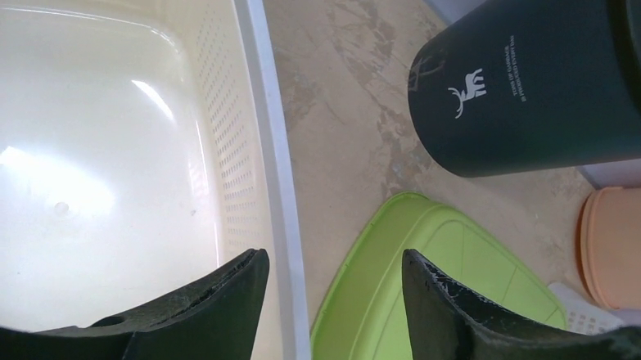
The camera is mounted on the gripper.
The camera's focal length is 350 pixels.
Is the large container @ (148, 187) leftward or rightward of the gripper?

Pretty sure it's left.

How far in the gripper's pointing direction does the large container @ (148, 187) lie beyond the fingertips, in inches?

About 5.7 inches along the axis.

